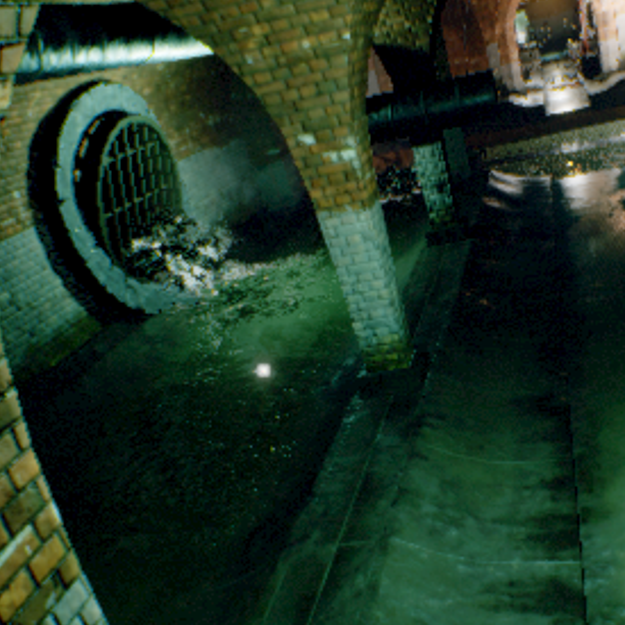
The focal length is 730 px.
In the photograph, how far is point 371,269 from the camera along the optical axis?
6710mm

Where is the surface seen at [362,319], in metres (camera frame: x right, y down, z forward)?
(0.52, 0.08, 6.94)

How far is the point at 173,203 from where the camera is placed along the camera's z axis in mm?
13039

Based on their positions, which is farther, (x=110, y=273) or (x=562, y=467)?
(x=110, y=273)

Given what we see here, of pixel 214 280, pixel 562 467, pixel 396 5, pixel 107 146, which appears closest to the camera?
pixel 562 467

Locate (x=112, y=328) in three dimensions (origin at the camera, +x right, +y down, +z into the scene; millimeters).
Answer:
(-2746, 280, 11274)

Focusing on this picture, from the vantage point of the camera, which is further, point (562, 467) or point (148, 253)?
point (148, 253)

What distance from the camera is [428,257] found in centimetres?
1103

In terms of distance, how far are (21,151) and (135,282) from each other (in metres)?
2.34

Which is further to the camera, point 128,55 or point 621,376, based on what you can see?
point 128,55

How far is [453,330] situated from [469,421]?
1861mm

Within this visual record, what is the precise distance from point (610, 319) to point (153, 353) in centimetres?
645

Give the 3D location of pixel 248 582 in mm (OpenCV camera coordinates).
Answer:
(-424, 1970, 5320)

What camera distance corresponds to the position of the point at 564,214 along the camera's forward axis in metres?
12.9

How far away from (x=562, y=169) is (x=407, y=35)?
62.6ft

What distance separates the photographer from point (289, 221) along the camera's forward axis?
56.6 feet

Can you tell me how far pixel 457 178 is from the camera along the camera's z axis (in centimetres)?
1571

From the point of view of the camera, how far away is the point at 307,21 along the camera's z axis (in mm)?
5703

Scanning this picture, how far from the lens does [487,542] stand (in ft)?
16.5

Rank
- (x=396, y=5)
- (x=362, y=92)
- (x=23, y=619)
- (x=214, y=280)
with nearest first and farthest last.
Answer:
(x=23, y=619), (x=362, y=92), (x=396, y=5), (x=214, y=280)

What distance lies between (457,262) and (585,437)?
4631 millimetres

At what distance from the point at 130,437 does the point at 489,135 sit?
73.1 ft

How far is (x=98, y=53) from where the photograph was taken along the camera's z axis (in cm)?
762
